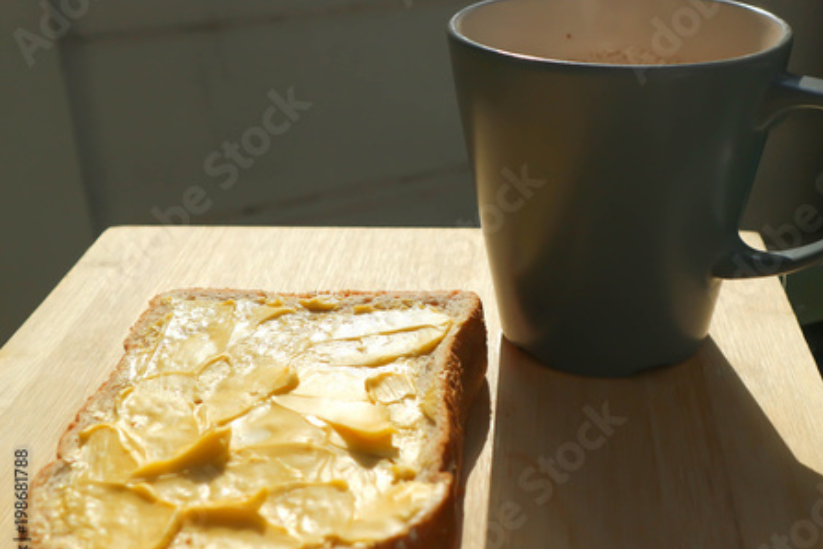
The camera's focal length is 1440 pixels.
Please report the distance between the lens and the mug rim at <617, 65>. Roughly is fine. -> It's 36 cm away.
